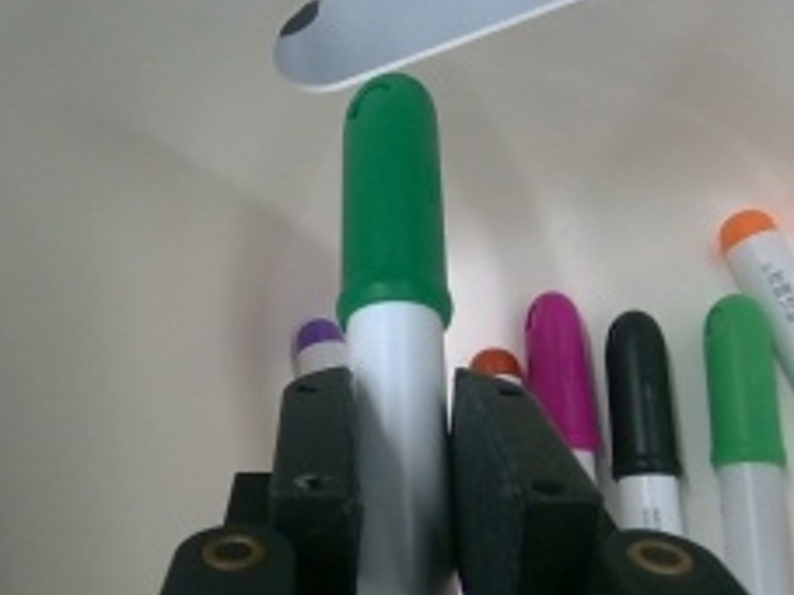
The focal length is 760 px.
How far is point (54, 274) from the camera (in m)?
0.124
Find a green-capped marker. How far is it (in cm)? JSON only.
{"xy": [739, 341], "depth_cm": 19.2}
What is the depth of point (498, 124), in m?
0.187
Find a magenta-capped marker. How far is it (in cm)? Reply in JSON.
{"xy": [557, 369], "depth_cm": 20.2}
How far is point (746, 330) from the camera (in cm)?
19.2
